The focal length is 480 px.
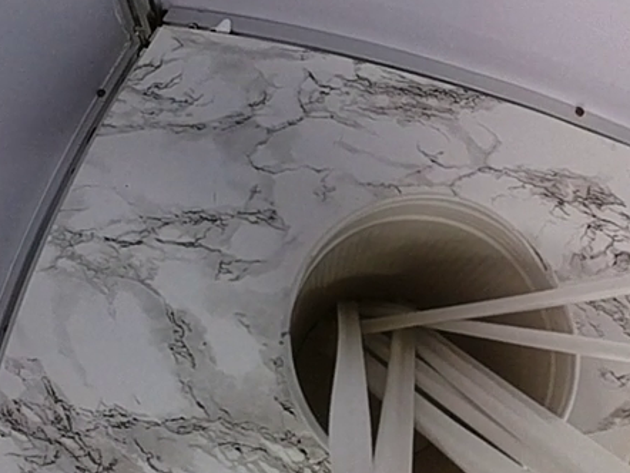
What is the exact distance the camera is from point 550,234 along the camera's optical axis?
334 millimetres

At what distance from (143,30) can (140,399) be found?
1.158ft

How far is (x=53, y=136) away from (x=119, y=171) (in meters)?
0.099

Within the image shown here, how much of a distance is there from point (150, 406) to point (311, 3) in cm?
35.0

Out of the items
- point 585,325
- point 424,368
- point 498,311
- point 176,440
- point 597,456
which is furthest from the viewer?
point 585,325

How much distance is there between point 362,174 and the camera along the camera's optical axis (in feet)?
1.145

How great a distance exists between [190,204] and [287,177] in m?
0.072

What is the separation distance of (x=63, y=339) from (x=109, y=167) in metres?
0.134

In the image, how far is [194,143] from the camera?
1.172ft

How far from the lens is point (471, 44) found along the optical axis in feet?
1.263

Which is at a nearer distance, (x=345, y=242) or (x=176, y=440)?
(x=345, y=242)

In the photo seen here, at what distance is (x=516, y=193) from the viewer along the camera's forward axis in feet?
1.137

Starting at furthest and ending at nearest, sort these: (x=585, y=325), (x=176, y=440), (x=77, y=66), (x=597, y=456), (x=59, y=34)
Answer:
(x=77, y=66) → (x=59, y=34) → (x=585, y=325) → (x=176, y=440) → (x=597, y=456)

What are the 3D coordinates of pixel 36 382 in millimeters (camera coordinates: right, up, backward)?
(-195, -98, -287)

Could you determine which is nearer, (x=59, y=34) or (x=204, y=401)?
(x=204, y=401)

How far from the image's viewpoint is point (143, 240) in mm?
327

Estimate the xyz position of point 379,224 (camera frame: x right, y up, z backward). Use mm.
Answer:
(25, 5, -188)

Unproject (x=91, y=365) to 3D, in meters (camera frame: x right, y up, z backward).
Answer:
(-0.151, -0.084, -0.293)

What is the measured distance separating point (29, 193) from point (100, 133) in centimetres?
8.6

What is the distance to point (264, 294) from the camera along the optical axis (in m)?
0.314

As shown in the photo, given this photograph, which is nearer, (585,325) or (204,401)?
(204,401)

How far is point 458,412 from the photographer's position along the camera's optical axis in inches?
6.52

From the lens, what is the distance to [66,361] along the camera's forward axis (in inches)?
11.55
